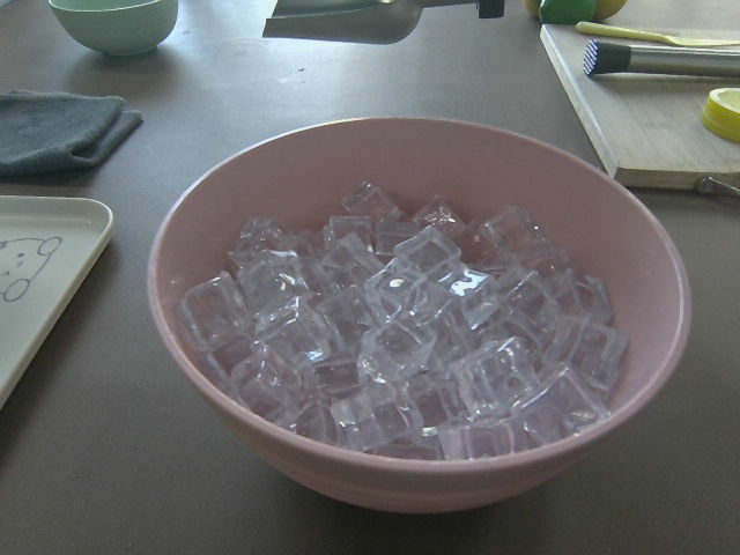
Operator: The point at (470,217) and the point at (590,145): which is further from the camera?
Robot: point at (590,145)
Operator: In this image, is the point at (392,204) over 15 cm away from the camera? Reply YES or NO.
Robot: YES
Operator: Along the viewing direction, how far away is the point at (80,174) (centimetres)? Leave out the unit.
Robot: 41.9
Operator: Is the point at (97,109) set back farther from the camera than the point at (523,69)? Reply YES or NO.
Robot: NO
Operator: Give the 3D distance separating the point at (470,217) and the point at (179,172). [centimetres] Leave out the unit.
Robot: 24.7
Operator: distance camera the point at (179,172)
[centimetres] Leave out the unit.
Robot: 42.1
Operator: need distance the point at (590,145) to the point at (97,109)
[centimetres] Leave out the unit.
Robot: 43.1
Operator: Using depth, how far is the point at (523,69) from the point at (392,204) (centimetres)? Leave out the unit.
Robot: 37.8
